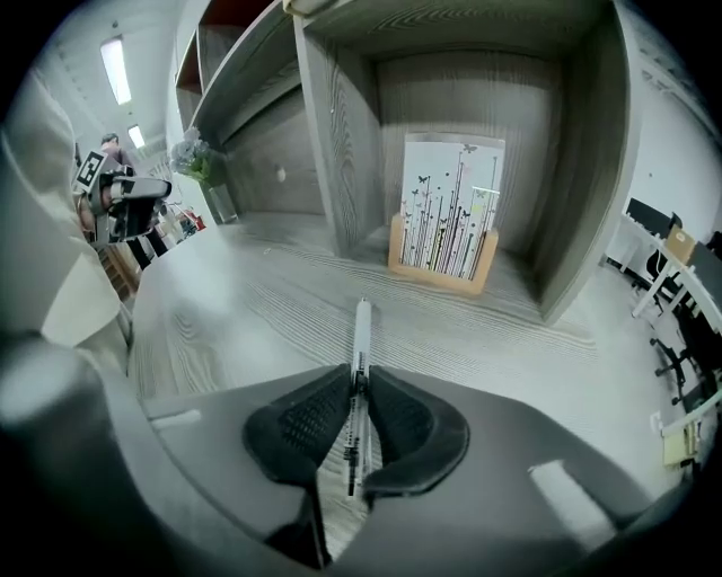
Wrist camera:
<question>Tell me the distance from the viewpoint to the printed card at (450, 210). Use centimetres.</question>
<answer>14.3</answer>
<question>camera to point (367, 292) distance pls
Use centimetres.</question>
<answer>17.5</answer>
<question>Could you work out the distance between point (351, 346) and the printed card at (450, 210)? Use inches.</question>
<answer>5.9</answer>
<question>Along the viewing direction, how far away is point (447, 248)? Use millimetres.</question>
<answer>157</answer>
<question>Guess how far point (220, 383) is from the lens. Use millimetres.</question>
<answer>106</answer>
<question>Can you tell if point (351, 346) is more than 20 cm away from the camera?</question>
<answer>no</answer>
